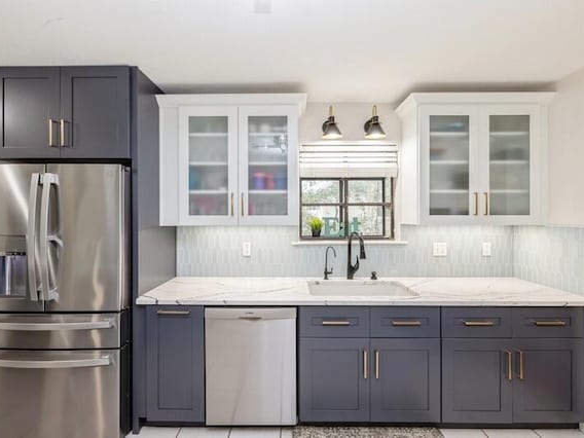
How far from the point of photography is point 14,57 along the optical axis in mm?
2439

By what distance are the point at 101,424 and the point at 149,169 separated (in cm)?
163

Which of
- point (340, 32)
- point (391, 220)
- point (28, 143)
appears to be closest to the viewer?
point (340, 32)

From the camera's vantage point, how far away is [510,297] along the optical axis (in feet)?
8.64

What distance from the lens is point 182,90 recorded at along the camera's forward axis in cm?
306

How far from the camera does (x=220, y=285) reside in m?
3.05

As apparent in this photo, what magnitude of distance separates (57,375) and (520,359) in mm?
2855

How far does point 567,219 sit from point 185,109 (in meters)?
2.77

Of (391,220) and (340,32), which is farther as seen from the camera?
(391,220)

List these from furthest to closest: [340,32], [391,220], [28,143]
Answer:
[391,220] → [28,143] → [340,32]

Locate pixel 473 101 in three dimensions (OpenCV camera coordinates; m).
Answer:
(1.31, -0.85, 2.92)

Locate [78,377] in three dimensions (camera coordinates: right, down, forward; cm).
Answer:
(-128, 96, 243)

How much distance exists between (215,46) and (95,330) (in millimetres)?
1817

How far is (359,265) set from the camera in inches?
130

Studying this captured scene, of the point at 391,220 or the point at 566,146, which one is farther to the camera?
the point at 391,220

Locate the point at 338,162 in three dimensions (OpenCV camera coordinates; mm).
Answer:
(387, -464, 3350)

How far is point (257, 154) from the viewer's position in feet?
9.76

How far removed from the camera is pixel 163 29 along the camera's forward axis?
6.84ft

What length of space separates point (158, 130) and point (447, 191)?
2167 millimetres

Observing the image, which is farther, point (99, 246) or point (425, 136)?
point (425, 136)

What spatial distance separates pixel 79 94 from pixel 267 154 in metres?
1.28

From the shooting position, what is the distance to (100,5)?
1855mm

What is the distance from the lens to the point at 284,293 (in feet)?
8.98
